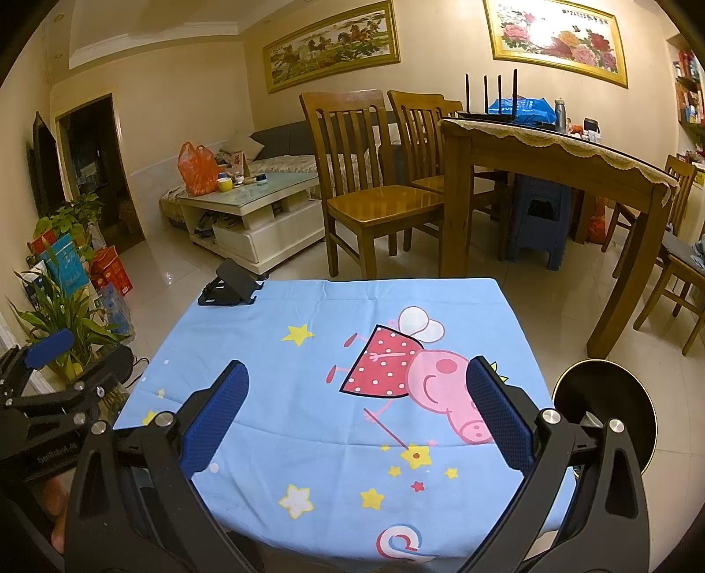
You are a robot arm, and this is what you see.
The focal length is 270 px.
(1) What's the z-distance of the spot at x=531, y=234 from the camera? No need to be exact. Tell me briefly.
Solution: Its depth is about 124 centimetres.
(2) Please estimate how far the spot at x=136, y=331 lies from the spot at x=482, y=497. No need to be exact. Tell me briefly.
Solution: 169 centimetres
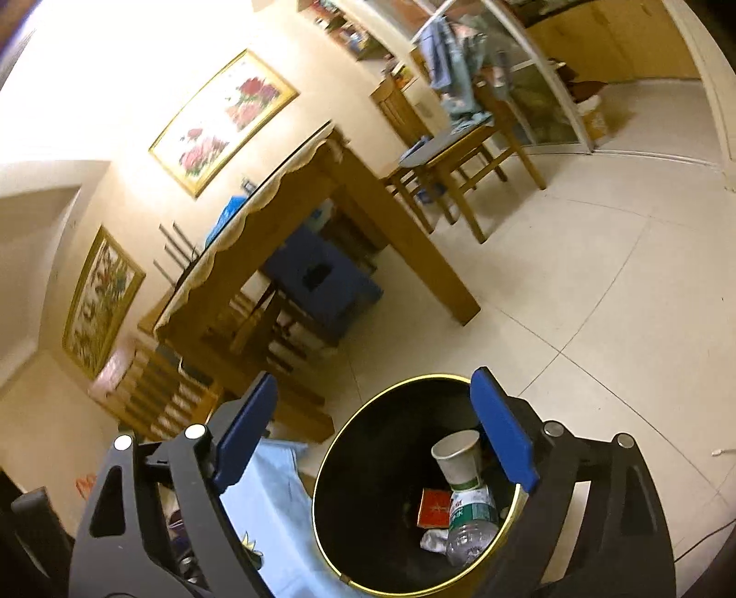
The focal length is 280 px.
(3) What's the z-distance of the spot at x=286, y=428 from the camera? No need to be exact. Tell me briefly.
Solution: Its depth is about 125 centimetres.
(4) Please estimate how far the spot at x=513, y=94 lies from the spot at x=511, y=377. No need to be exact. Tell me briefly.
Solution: 150 centimetres
